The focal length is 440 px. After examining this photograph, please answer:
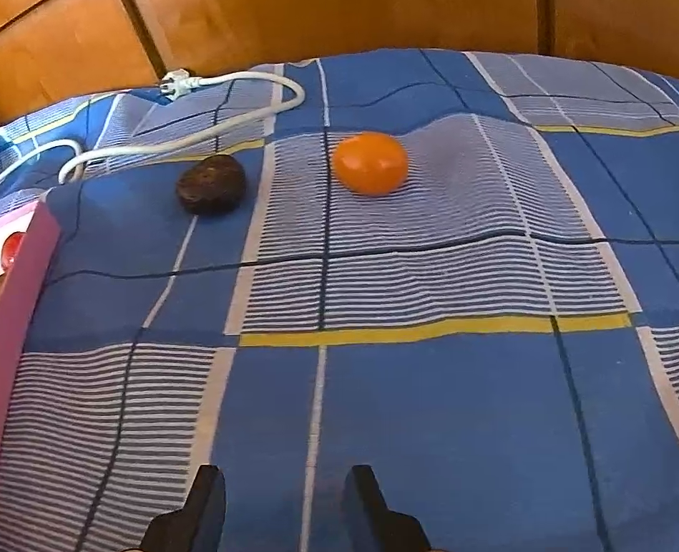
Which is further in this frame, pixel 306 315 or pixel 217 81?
pixel 217 81

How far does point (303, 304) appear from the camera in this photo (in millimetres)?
180

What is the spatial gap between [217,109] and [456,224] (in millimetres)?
200

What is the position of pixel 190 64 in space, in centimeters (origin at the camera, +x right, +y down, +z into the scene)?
(-13.9, -22.0, 39.1)

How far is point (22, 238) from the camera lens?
20.9cm

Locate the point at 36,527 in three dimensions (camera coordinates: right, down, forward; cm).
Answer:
(-11.4, 9.1, 11.6)

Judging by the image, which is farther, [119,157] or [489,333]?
[119,157]

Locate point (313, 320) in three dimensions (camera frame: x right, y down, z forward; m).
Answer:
(-0.010, 0.017, 0.173)

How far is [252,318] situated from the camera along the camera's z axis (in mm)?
178

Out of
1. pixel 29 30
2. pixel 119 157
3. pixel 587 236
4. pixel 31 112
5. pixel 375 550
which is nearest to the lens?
pixel 375 550

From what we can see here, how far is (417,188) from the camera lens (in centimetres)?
22.5

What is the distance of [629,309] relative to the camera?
0.155m

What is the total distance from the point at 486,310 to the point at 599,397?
0.055m

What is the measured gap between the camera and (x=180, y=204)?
0.243m

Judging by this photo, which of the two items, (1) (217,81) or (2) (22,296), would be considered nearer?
(2) (22,296)

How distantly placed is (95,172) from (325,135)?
0.166 metres

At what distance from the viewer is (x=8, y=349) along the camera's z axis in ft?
0.564

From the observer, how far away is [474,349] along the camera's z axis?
154 mm

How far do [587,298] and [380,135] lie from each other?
0.125 metres

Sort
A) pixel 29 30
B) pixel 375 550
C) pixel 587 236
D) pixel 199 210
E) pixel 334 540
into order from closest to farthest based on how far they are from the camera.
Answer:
pixel 375 550 → pixel 334 540 → pixel 587 236 → pixel 199 210 → pixel 29 30

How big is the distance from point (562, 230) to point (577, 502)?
0.126 meters

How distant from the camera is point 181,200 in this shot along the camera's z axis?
0.234m

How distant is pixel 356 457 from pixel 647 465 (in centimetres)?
10.1
